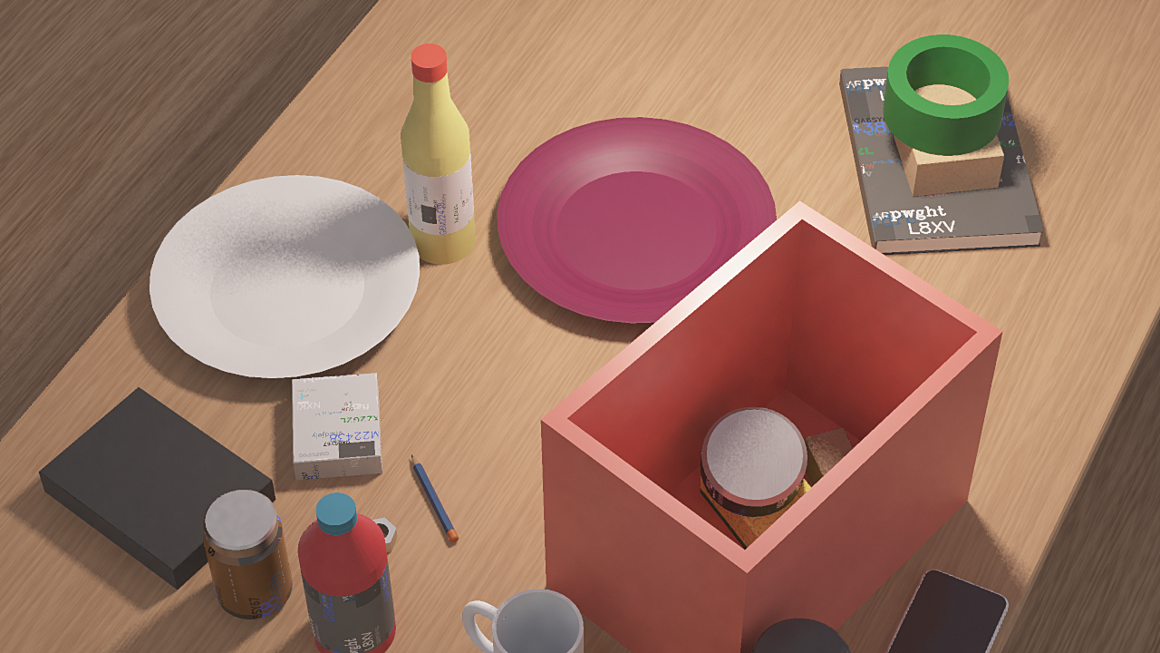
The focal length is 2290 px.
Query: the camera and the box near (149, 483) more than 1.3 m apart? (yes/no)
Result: Yes.
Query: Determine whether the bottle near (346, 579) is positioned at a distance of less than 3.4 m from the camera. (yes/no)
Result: Yes.
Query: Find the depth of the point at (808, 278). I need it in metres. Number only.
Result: 1.86
